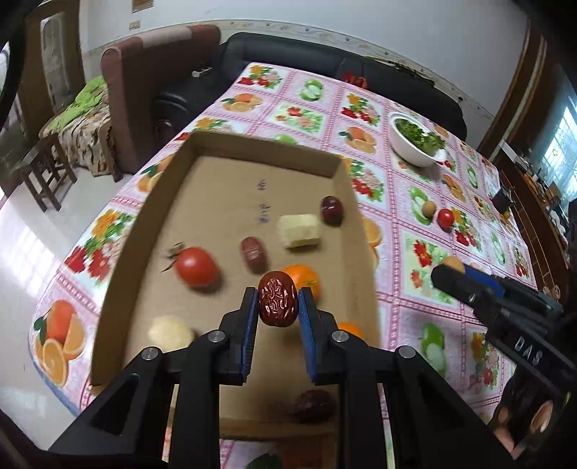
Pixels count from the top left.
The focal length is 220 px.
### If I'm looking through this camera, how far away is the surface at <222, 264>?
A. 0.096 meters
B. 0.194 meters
B

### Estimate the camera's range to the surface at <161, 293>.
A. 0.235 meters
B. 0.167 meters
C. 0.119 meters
B

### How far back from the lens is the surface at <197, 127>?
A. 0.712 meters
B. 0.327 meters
B

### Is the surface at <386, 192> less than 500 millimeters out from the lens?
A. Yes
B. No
A

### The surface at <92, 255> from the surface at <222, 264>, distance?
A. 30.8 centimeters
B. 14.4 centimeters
B

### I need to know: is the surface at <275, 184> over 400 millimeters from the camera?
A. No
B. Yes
A

